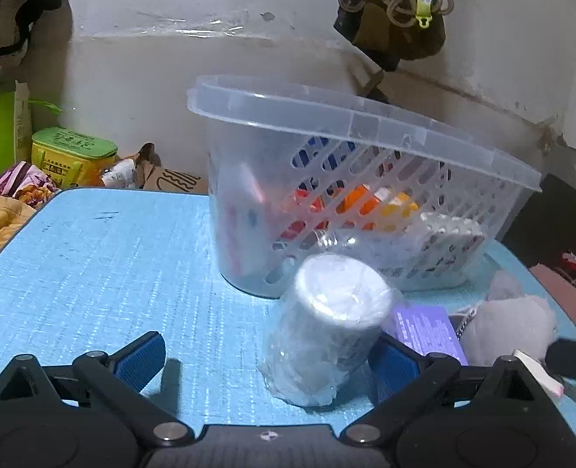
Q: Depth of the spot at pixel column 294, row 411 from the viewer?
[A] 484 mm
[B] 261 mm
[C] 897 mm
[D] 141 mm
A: D
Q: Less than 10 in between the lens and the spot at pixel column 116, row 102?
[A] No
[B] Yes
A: A
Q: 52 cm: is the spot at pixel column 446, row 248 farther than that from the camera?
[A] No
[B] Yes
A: A
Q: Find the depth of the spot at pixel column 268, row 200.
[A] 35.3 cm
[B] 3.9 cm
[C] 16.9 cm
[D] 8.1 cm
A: C
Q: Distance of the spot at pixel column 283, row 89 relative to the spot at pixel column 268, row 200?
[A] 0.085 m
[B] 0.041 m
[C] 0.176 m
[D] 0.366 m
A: C
